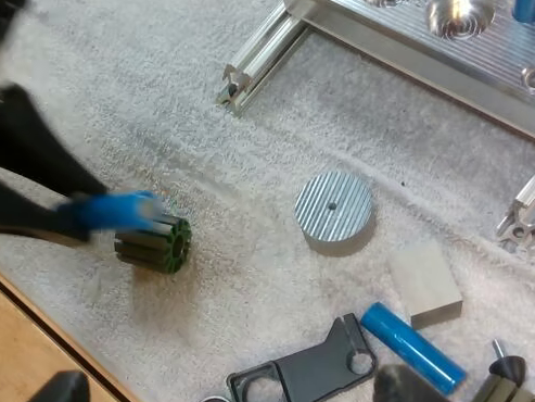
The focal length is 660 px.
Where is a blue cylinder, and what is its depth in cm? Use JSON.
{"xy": [420, 354], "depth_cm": 38.9}
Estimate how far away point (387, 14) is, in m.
0.432
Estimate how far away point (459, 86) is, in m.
0.419
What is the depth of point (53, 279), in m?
0.507
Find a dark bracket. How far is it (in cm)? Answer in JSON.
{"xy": [314, 374], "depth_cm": 40.5}
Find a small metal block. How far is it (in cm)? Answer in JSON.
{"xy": [335, 215], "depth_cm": 42.3}
